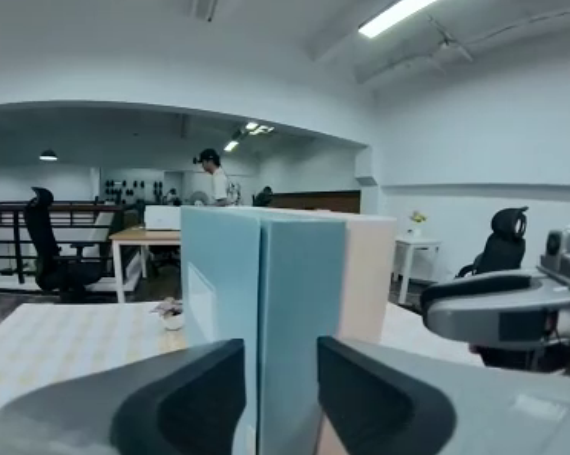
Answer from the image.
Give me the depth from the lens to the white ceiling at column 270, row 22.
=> 2335 millimeters.
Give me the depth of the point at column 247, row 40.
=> 2419 millimeters.
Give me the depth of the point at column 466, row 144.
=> 2266 millimeters.
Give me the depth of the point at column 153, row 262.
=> 3281 millimeters.
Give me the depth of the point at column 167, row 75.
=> 2105 millimeters.
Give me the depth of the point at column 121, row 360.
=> 374 millimeters.
